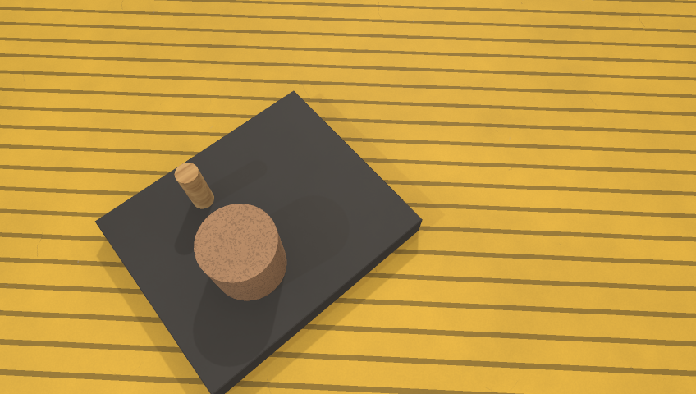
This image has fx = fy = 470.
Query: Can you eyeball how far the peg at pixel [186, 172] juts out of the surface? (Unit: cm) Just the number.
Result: 3.2
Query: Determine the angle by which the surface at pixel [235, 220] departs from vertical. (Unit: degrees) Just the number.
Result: 90
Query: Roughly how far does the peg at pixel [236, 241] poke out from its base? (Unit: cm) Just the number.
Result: 3.6
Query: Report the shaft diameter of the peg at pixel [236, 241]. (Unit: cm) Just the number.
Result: 4.0
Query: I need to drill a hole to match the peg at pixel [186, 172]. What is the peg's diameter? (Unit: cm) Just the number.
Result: 1.2
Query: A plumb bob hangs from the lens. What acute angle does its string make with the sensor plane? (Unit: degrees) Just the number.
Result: 64
